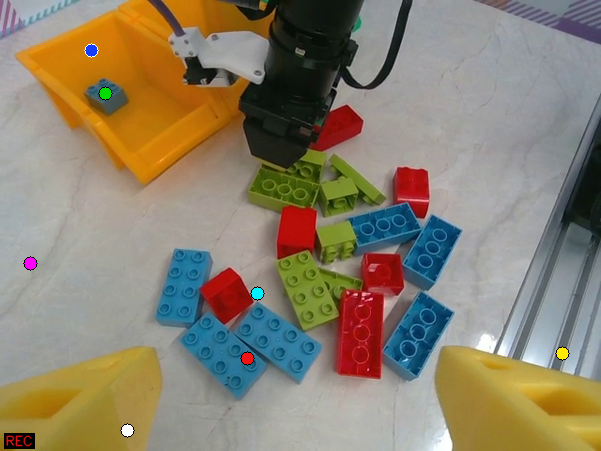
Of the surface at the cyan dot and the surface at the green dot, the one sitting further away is the surface at the green dot.
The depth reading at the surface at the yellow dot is 0.306 m.
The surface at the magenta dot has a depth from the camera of 0.333 m.
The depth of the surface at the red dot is 0.274 m.
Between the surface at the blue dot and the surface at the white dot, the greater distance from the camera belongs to the surface at the blue dot.
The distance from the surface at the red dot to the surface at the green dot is 0.337 m.
